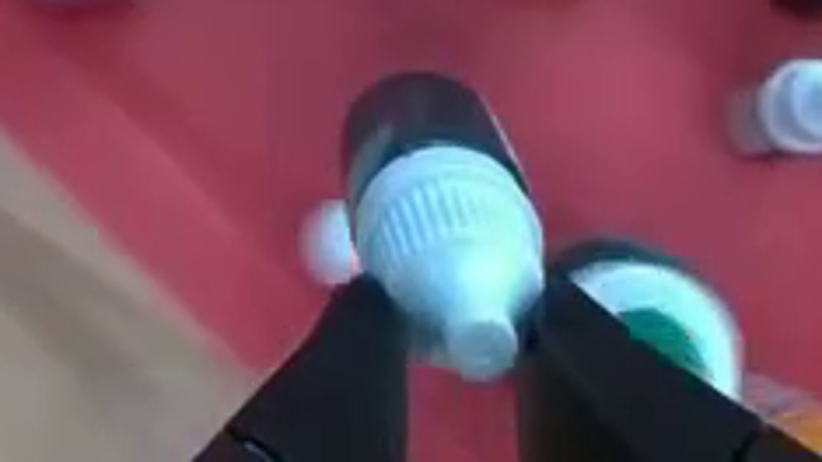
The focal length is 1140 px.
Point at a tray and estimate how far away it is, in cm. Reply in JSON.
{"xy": [134, 89], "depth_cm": 25.9}
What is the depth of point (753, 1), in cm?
25.4
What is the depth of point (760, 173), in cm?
25.2
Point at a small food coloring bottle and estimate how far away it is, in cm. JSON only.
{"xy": [414, 152], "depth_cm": 11.7}
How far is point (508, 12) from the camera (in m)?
0.26
